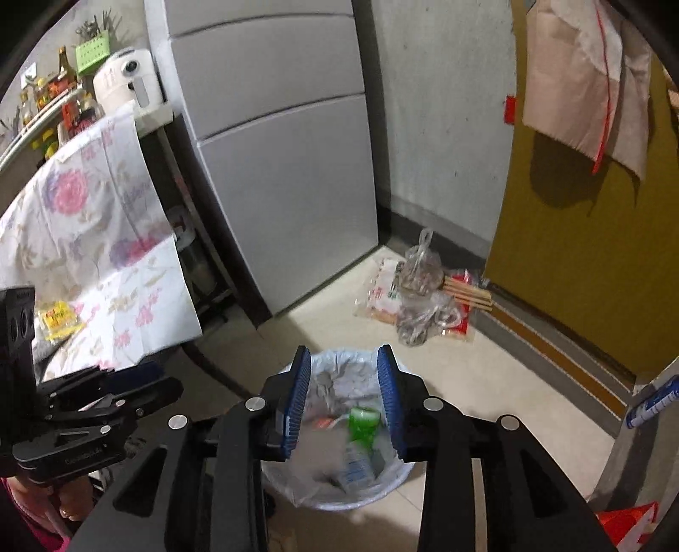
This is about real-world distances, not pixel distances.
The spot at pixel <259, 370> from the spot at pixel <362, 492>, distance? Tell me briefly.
Best guess: 0.509 m.
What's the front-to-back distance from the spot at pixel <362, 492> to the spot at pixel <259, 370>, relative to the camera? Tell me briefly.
Something like 0.415 m.
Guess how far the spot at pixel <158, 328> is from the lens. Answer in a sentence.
The depth is 0.268 m.
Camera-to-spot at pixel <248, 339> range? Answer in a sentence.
The depth is 0.823 m.
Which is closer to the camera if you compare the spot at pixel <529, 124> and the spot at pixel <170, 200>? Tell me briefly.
Looks like the spot at pixel <529, 124>.
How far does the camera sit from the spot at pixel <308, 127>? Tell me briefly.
0.569 m from the camera.
